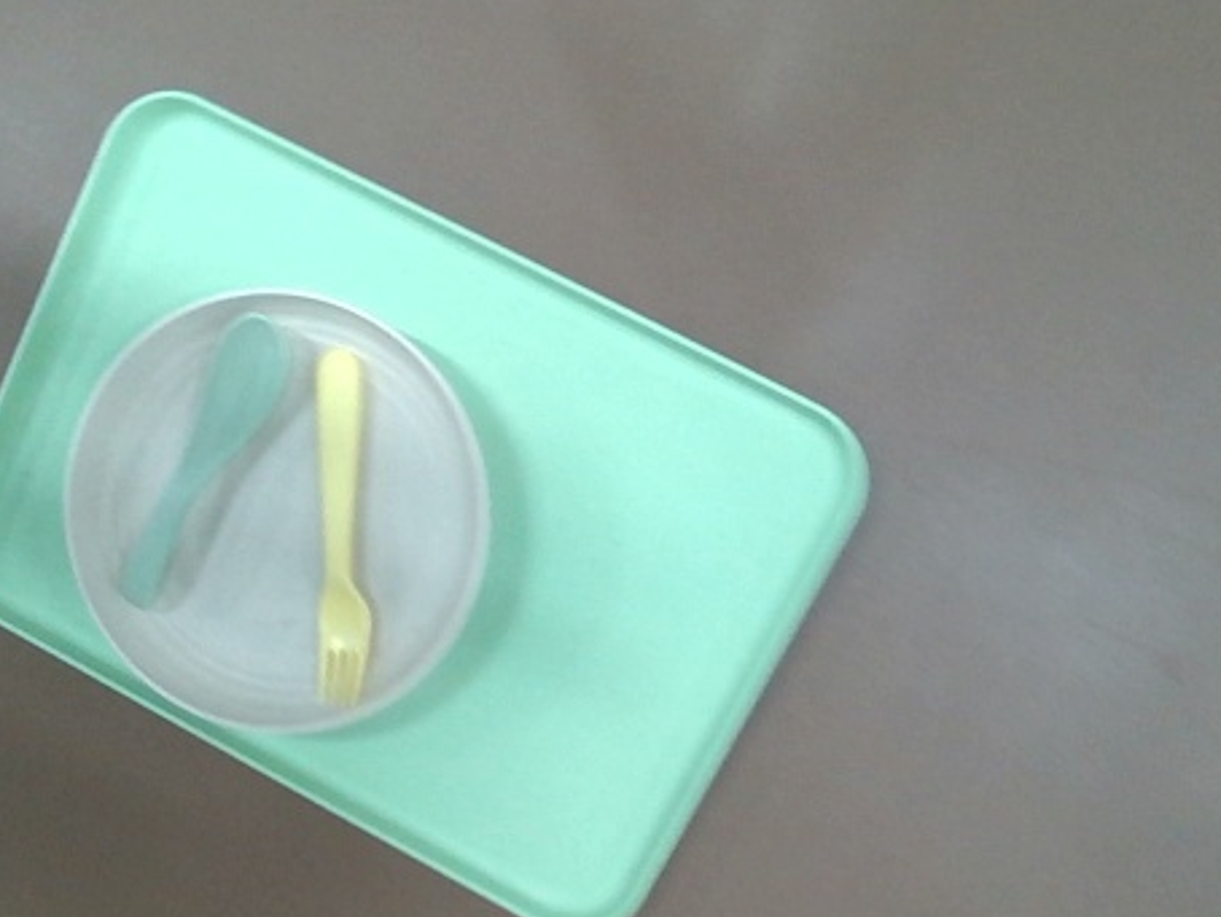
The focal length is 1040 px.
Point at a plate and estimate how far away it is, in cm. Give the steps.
Location: (227, 638)
Endpoints: (277, 291), (277, 730)
Span in pixels = 730 - 291 = 439 px
Physical span: about 20.2 cm
Depth = focal length * physical span / span in pixels = 1040 * 20.2 / 439 = 47.9 cm
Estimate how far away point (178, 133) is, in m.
0.483
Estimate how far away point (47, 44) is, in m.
0.490
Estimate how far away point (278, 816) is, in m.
0.503
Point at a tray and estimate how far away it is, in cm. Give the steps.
Location: (676, 504)
Endpoints: (21, 337), (750, 701)
Span in pixels = sqrt((750 - 21)^2 + (701 - 337)^2) = 815 px
Physical span: about 38.0 cm
Depth = focal length * physical span / span in pixels = 1040 * 38.0 / 815 = 48.5 cm
